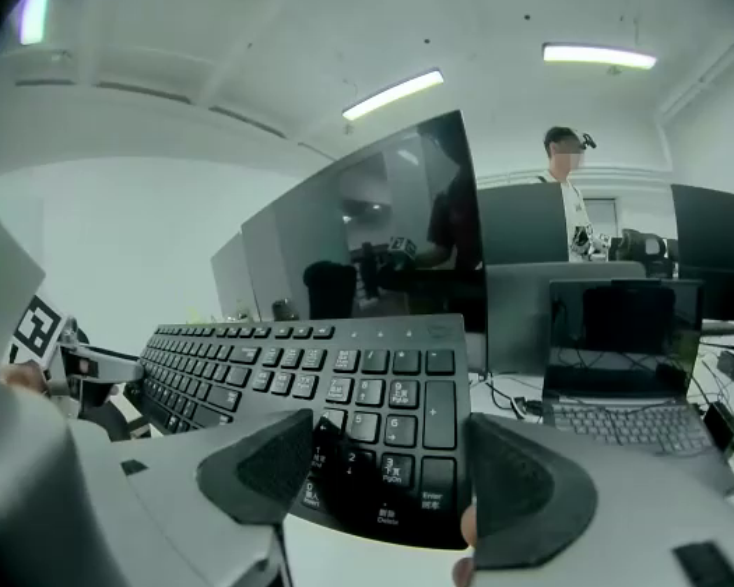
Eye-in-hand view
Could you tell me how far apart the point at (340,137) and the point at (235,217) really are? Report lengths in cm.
235.8 centimetres

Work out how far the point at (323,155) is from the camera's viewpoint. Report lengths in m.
3.595 metres

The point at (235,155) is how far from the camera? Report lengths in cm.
225.8 centimetres

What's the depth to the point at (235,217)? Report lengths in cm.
225.5 centimetres

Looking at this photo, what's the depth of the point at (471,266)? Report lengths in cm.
24.2 centimetres

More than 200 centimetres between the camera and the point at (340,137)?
yes

